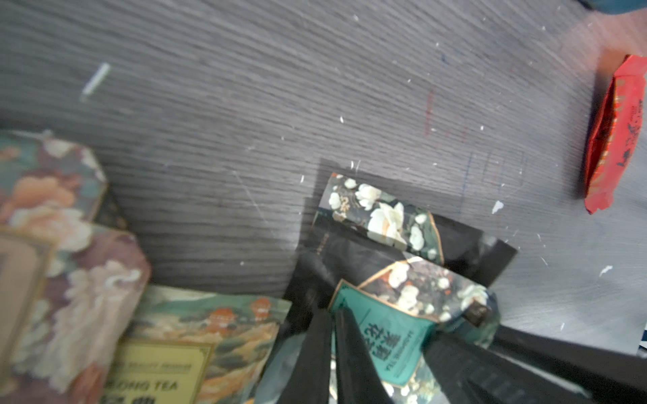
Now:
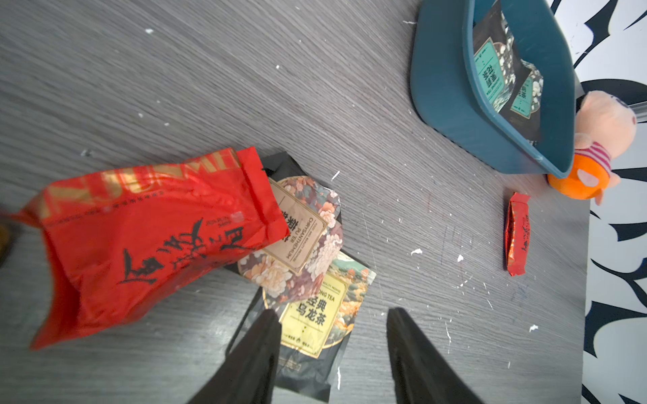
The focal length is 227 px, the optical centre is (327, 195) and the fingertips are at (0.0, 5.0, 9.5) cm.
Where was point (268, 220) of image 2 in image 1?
out of view
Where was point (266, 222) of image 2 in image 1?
out of view
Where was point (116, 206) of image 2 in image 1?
out of view
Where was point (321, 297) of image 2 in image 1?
[136, 393]
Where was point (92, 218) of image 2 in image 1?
out of view
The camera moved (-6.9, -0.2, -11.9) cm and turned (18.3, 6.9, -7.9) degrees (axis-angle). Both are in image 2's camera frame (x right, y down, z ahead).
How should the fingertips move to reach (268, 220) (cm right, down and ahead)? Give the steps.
In image 1: out of view, so can't triangulate
Depth by eye ~ 12.7 cm
Right of the camera = (x - centre x) * depth / focal length = (268 - 327) * 12.7 / 227 = -3.3 cm
Down from the camera = (y - centre y) * depth / focal length = (220 - 195) * 12.7 / 227 = 1.4 cm
Offset = (right, down, depth) - fingertips = (-3.3, 1.4, 12.7) - (0.0, 5.0, 9.5) = (-3.3, -3.6, 3.2) cm
Between the fingers? no
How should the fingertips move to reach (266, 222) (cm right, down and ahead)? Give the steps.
In image 1: out of view, so can't triangulate
Depth by eye ~ 12.7 cm
Right of the camera = (x - centre x) * depth / focal length = (266 - 327) * 12.7 / 227 = -3.4 cm
Down from the camera = (y - centre y) * depth / focal length = (222 - 195) * 12.7 / 227 = 1.5 cm
Offset = (right, down, depth) - fingertips = (-3.4, 1.5, 12.7) - (0.0, 5.0, 9.5) = (-3.4, -3.5, 3.2) cm
Between the fingers? no
